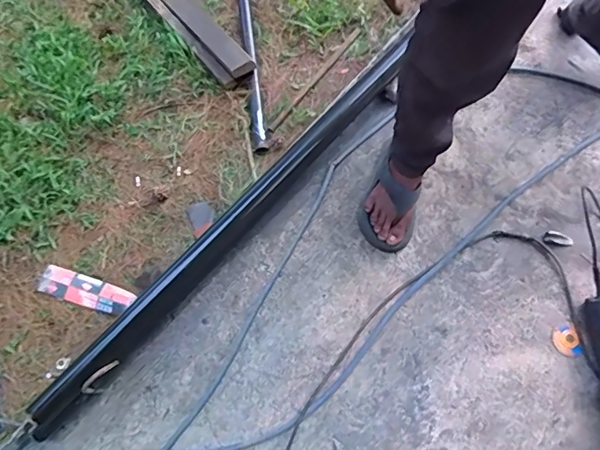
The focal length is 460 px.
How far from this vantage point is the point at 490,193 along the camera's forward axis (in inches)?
37.78

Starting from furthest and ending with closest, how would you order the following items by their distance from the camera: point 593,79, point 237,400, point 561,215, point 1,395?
1. point 1,395
2. point 593,79
3. point 561,215
4. point 237,400

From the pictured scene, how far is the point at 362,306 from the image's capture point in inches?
35.03

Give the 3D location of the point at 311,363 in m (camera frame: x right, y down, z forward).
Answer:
(0.021, 0.260, 0.862)

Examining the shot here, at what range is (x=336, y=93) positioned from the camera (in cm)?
158.2

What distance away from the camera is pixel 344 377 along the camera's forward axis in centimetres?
85.1

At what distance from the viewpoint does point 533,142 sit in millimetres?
1000

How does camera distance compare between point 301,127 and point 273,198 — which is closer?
point 273,198

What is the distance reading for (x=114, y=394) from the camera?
2.780 ft

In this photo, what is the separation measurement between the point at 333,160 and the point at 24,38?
1442 mm

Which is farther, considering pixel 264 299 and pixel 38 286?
pixel 38 286

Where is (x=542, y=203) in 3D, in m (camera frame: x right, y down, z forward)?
(0.501, -0.045, 0.949)

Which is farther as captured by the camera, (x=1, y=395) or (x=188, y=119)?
(x=188, y=119)

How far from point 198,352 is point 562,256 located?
740 mm

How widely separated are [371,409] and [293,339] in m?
0.189

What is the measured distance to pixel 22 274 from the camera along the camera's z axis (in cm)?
141.8

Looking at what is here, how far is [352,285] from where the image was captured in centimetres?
90.1

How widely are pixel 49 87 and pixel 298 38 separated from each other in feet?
2.910

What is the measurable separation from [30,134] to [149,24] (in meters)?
0.575

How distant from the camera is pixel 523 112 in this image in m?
1.019

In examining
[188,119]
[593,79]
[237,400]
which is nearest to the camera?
[237,400]

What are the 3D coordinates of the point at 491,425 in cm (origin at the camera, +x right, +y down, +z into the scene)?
(34.7, 36.4, 83.6)

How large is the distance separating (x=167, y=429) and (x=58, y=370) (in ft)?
2.183
